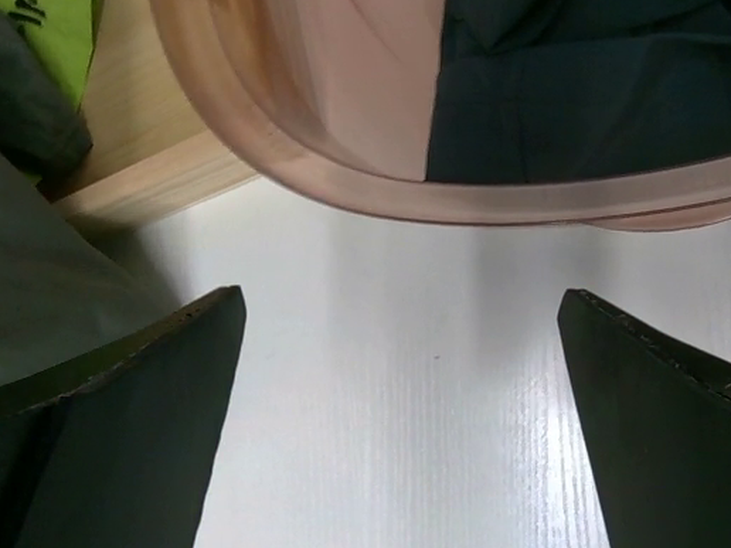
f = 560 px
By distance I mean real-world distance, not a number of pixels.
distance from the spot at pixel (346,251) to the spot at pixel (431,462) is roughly 13.4 cm
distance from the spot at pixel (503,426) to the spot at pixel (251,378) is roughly 16.6 cm
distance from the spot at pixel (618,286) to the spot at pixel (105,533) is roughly 25.8 cm
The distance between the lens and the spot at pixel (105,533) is 8.8 cm.
